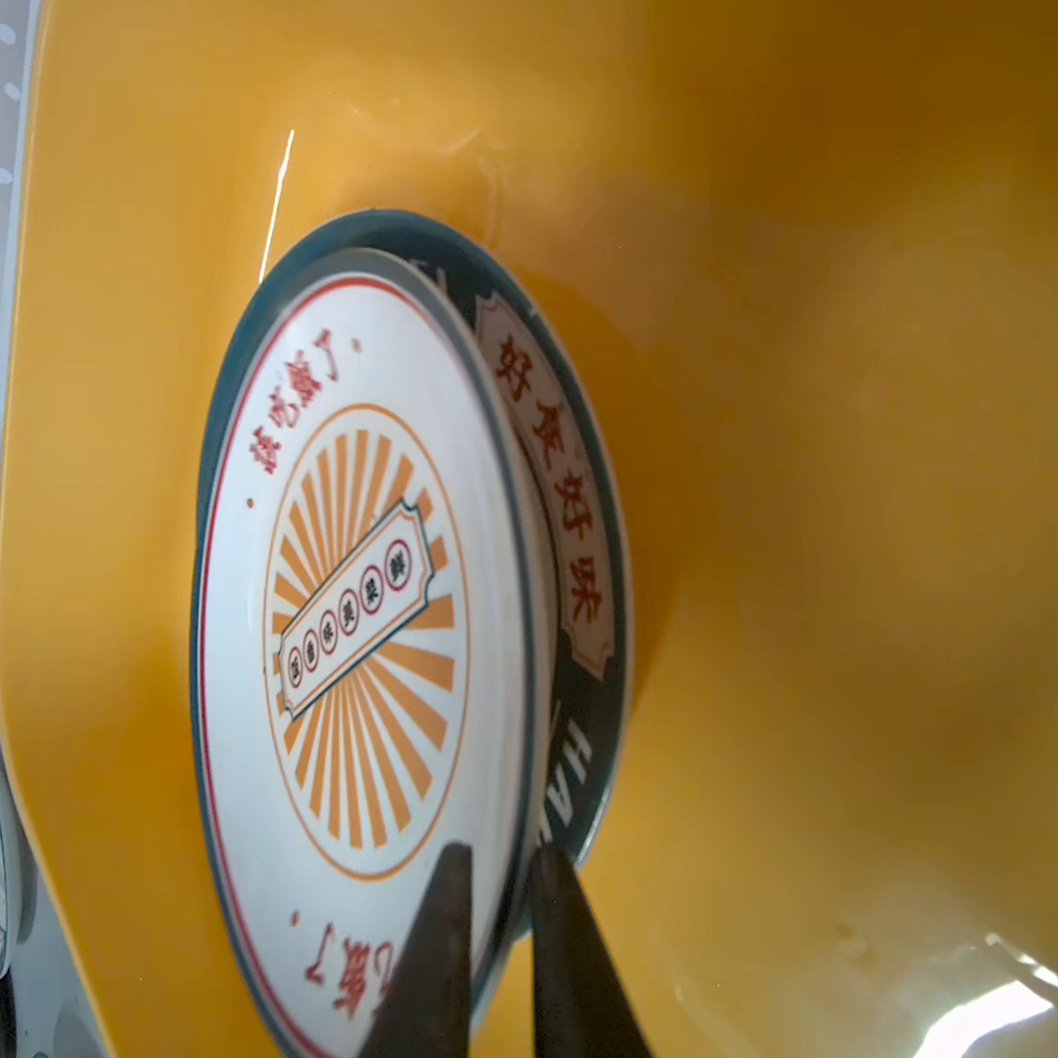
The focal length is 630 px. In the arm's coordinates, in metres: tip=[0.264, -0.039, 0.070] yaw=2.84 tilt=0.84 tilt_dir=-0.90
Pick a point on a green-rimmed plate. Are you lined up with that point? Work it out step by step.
Green-rimmed plate: at (581, 546)
Where the gripper would land, going straight down: (590, 808)
Gap right in the picture: about -0.002 m
Gap up in the picture: about 0.044 m
Picture right, in the arm's axes = (cos(yaw), sin(yaw)) = (cos(2.84), sin(2.84)) = (-0.955, 0.297)
Picture up, in the arm's axes = (-sin(yaw), cos(yaw)) = (-0.297, -0.955)
Move = gap right * picture right + gap up * picture up = -0.002 * (-0.955, 0.297) + 0.044 * (-0.297, -0.955) = (-0.011, -0.043) m
Target = tip + move = (0.264, -0.039) + (-0.011, -0.043) = (0.253, -0.082) m
Distance to move = sqrt((-0.011)^2 + (-0.043)^2) = 0.044 m
Lined up (within 0.02 m)? 0.044 >= 0.02, so no
